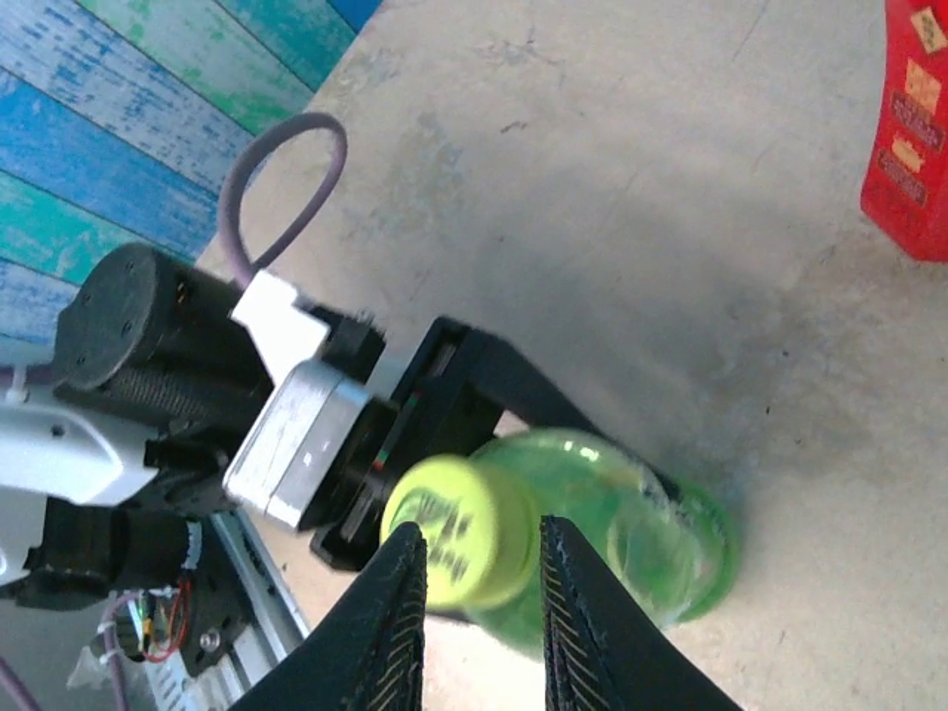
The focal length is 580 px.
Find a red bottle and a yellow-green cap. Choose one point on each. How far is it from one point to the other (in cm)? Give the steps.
Red bottle: at (907, 178), depth ≈ 23.7 cm
Yellow-green cap: at (476, 514), depth ≈ 11.4 cm
Gap in the image plane ≈ 20.7 cm
Depth gap = 23.7 - 11.4 = 12.3 cm
Distance = √(gap in the image plane² + depth gap²) = √(20.7² + 12.3²) = 24.1 cm
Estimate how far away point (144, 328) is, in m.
0.193
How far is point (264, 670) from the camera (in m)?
0.408
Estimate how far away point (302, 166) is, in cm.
56.6
